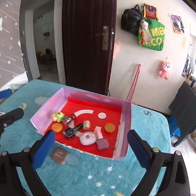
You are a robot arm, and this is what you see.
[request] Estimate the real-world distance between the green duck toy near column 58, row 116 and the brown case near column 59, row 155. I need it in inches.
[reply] approximately 5.6 inches
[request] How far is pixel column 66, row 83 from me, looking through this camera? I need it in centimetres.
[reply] approximately 157.2 centimetres
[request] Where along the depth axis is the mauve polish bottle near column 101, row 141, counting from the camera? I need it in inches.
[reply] approximately 10.2 inches
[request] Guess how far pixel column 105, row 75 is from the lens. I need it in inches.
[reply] approximately 39.0 inches
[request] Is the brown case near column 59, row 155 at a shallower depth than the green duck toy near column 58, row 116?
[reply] yes
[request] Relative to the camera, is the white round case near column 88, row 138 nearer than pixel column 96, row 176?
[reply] no
